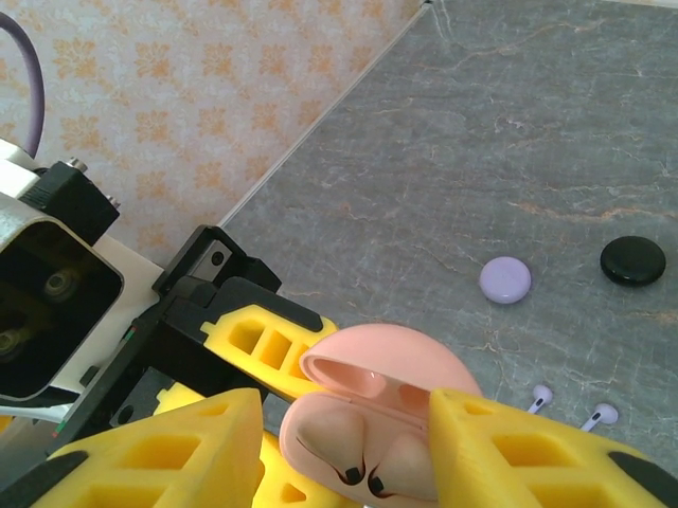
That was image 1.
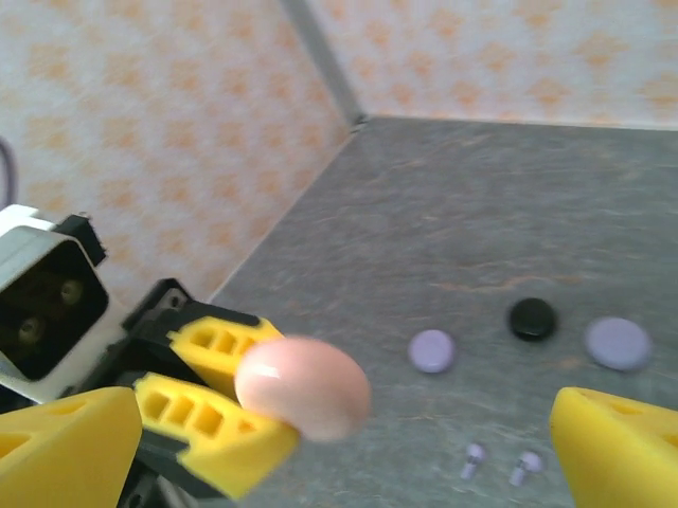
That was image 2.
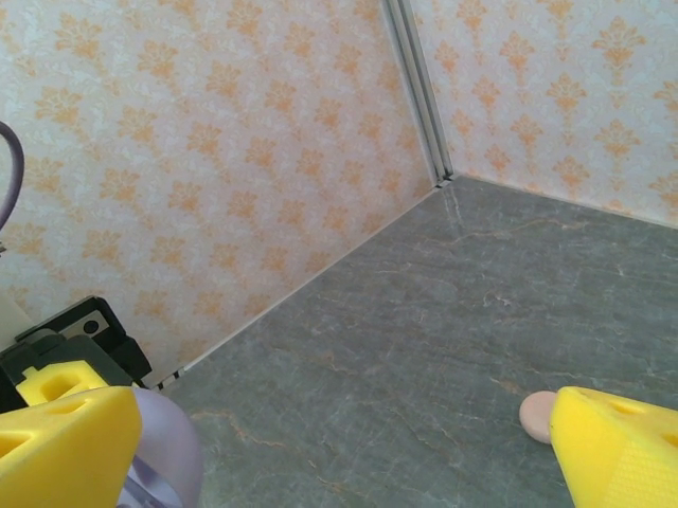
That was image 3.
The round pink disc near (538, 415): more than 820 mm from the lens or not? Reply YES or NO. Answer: NO
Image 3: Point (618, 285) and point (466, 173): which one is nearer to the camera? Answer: point (618, 285)
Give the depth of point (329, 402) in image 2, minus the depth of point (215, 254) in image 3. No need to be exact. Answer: -574 mm
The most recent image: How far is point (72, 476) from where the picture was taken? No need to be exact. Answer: approximately 73 mm
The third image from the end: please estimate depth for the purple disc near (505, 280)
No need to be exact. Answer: approximately 412 mm
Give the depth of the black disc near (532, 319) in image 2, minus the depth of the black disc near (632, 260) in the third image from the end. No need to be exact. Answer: 59 mm
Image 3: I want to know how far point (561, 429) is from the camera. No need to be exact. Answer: approximately 90 mm
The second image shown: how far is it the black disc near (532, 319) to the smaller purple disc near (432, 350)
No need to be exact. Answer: approximately 109 mm
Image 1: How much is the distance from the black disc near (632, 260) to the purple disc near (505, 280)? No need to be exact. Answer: approximately 109 mm
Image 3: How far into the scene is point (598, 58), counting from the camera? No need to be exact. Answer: approximately 512 mm
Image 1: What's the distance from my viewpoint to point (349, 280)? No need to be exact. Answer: approximately 522 mm
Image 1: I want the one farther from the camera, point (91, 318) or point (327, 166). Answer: point (327, 166)
